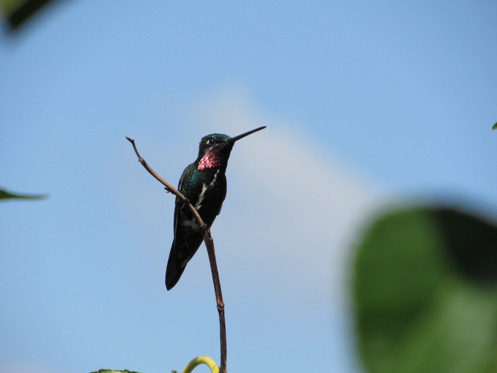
How far off is the hummingbird at (201, 197) from whoever took this picture?
A) 0.41m
B) 1.78m
C) 3.71m
D) 0.86m
=> A)
